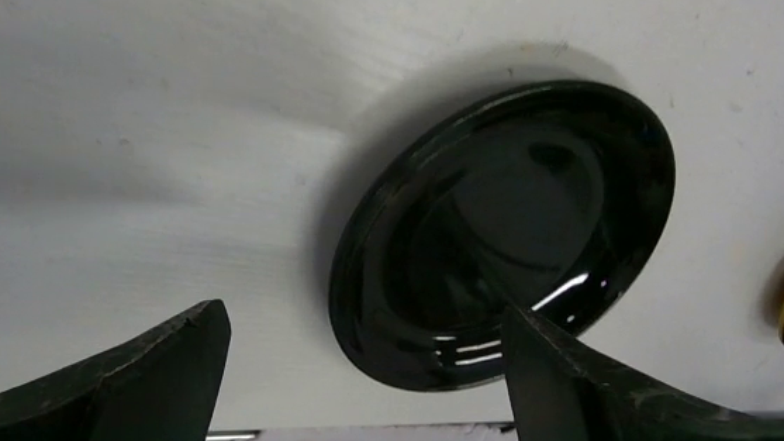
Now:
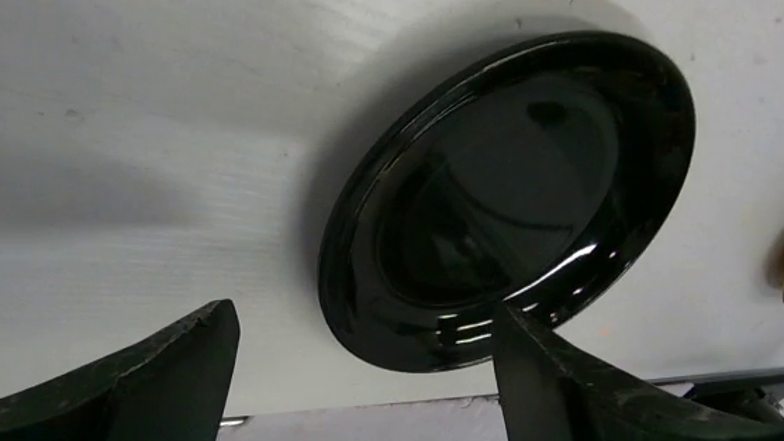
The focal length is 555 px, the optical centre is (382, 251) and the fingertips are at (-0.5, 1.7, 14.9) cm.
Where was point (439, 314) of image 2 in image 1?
[439, 336]
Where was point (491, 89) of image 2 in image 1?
[486, 128]
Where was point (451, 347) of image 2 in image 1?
[450, 368]
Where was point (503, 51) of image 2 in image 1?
[498, 94]
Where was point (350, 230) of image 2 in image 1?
[358, 249]
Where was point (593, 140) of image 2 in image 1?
[580, 179]
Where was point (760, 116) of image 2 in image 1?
[741, 158]
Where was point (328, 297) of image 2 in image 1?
[337, 311]
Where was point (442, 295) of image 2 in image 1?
[444, 319]
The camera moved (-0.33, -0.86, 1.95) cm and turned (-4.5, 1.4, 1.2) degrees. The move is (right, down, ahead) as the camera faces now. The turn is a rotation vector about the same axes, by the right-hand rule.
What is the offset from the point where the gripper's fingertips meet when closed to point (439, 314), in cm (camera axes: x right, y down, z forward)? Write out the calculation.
In image 1: (439, 336)
Lens distortion: small
Corrected for the turn = (439, 336) rotated by (4.5, -1.4, -1.2) degrees = (426, 291)
Parallax in y = 291 - 314 = -23 px
Pixels from centre = 291 - 251 = 40 px
Depth = (focal length × move down - pixels from centre × move ahead) / parallax = (555 × (-0.86) - 40 × 1.95) / (-23) = (-477.3 - 78) / (-23) = -555.3 / (-23) = 24.1 cm
Right of the camera = (x - centre x) × depth / focal length = (439 - 382) × 24.1 / 555 = 2.5 cm
Down from the camera = (y - centre y) × depth / focal length = (314 - 251) × 24.1 / 555 = 2.7 cm
From the fingertips = (right, down, depth) - fingertips = (2.5, 2.7, 24.1) - (-0.5, 1.7, 14.9) = (3.0, 1.0, 9.2) cm
If I closed now, would that point be between the fingertips? no
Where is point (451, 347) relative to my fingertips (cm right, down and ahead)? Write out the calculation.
In image 1: (450, 368)
Lens distortion: small
Corrected for the turn = (450, 368) rotated by (4.5, -1.4, -1.2) degrees = (437, 322)
Parallax in y = 322 - 347 = -25 px
Pixels from centre = 322 - 251 = 71 px
Depth = (focal length × move down - pixels from centre × move ahead) / parallax = (555 × (-0.86) - 71 × 1.95) / (-25) = (-477.3 - 138.45) / (-25) = -615.75 / (-25) = 24.6 cm
Right of the camera = (x - centre x) × depth / focal length = (451 - 382) × 24.6 / 555 = 3.1 cm
Down from the camera = (y - centre y) × depth / focal length = (347 - 251) × 24.6 / 555 = 4.3 cm
From the fingertips = (right, down, depth) - fingertips = (3.1, 4.3, 24.6) - (-0.5, 1.7, 14.9) = (3.6, 2.6, 9.7) cm
If I closed now, would that point be between the fingertips? no
